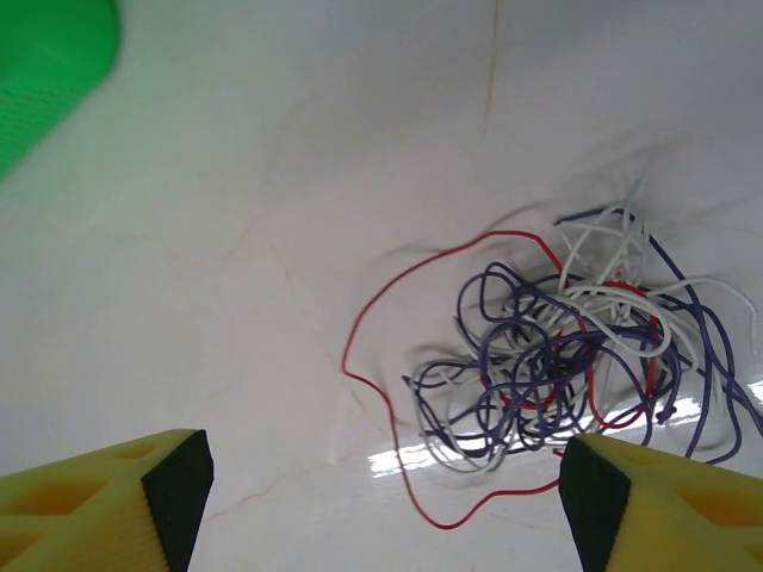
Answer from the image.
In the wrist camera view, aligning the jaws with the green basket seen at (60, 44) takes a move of 16.1 centimeters left and 7.6 centimeters up.
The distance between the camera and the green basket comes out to 23.0 centimeters.
